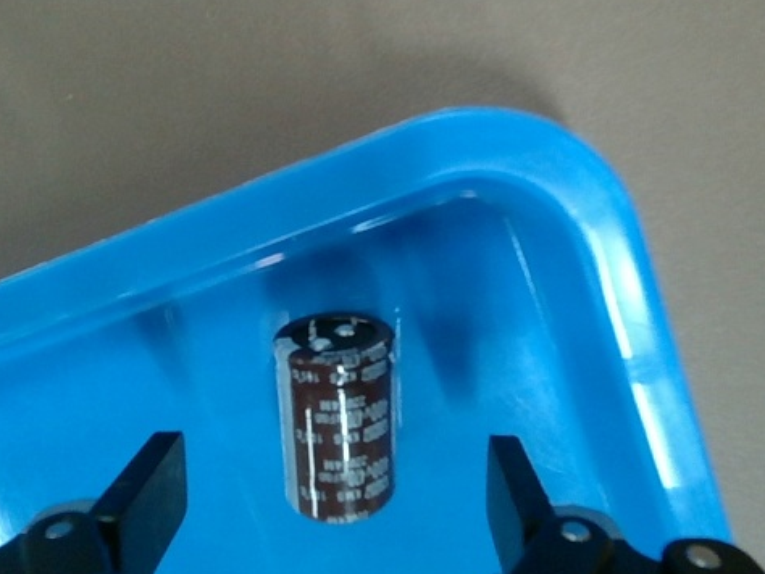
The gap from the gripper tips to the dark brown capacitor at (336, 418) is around 2.7 cm.
